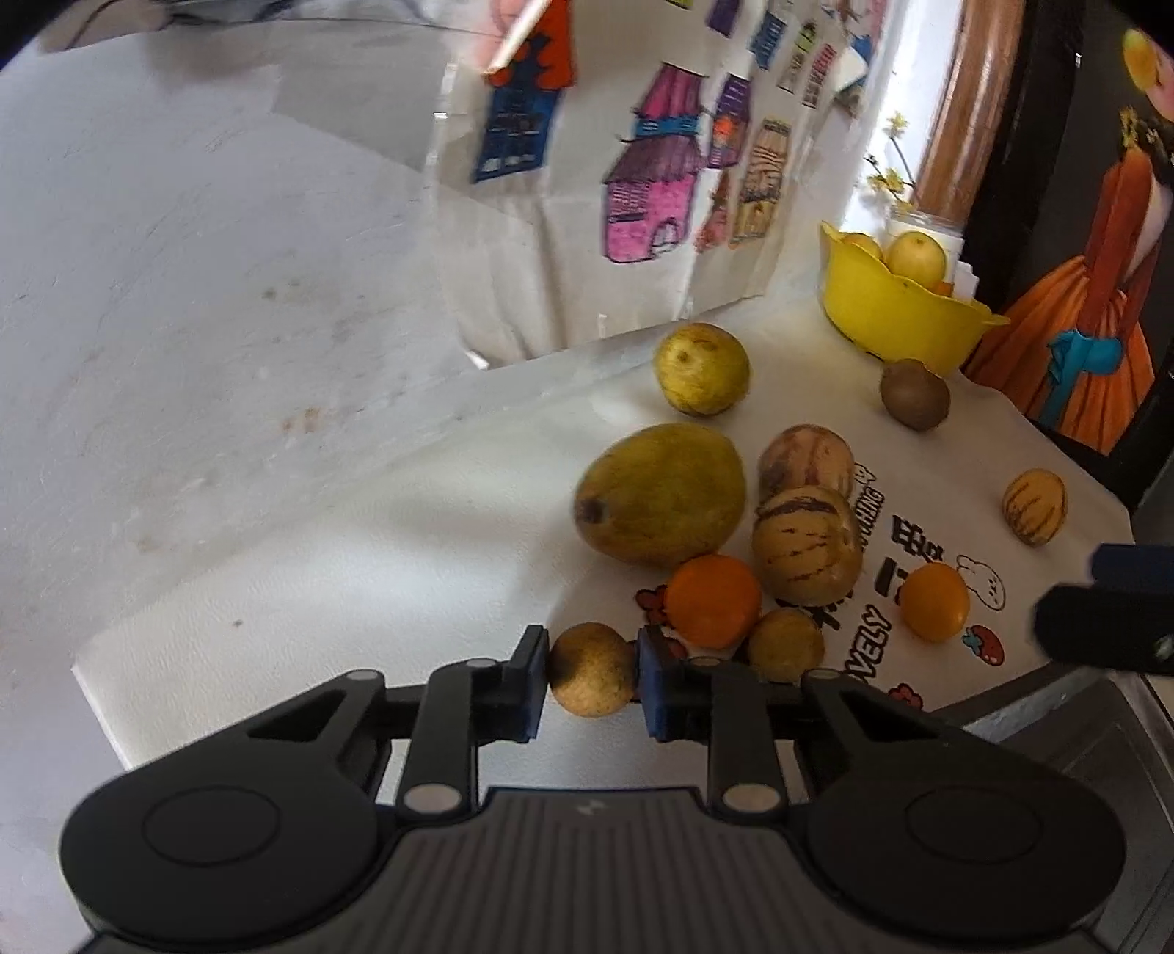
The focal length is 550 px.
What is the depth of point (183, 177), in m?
0.093
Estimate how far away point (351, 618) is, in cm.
16.2
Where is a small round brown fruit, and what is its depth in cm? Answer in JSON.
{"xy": [588, 664], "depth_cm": 13.8}
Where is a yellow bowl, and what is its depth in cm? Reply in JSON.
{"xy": [886, 312], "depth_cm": 42.3}
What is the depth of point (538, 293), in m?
0.212
